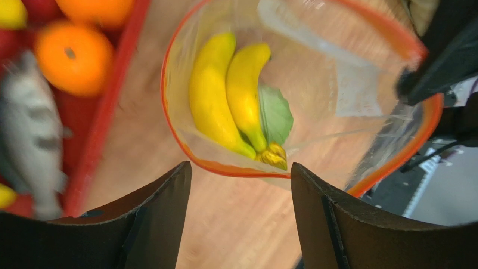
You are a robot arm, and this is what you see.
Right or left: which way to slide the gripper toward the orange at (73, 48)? left
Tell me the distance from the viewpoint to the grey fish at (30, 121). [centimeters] around 25.0 centimeters
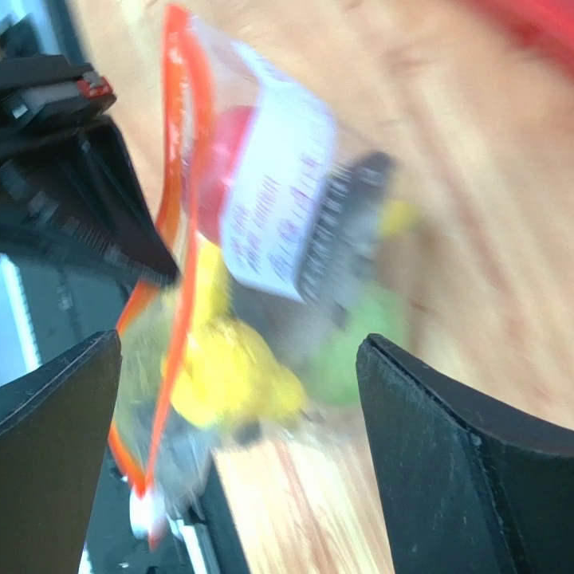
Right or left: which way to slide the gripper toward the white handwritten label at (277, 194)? right
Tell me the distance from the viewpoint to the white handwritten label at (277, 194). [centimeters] around 24.4 centimeters
